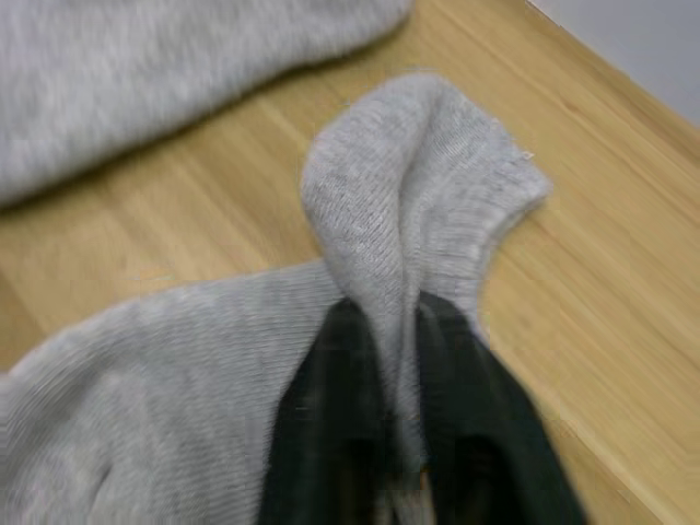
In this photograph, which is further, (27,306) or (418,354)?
(27,306)

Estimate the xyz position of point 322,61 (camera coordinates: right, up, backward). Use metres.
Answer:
(-0.011, 0.073, -0.158)

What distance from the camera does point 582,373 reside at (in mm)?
122

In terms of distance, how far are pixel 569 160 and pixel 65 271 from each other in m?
0.168

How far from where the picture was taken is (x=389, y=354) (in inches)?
3.35

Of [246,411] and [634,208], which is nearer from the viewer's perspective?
[246,411]

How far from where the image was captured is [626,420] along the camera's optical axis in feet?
0.385

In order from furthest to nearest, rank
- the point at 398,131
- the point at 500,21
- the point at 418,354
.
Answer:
the point at 500,21 → the point at 398,131 → the point at 418,354

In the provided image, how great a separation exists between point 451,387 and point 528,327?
2.68 inches

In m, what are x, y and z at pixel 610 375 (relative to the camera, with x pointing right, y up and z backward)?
(0.075, -0.034, -0.122)

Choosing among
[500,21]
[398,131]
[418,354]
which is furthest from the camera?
[500,21]

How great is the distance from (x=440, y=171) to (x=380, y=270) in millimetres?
44

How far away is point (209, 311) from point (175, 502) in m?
0.038

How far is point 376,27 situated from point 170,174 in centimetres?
9.7

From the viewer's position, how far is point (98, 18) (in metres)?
0.138

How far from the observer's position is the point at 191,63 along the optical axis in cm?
14.0

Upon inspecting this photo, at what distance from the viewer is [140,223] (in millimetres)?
126

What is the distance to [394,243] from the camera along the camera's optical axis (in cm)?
9.5

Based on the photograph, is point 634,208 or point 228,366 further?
point 634,208

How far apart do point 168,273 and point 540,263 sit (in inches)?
4.42

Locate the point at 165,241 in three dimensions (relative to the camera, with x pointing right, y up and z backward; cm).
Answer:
(-5.4, 0.5, -12.4)

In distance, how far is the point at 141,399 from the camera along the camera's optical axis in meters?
0.087

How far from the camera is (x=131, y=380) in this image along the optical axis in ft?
0.290
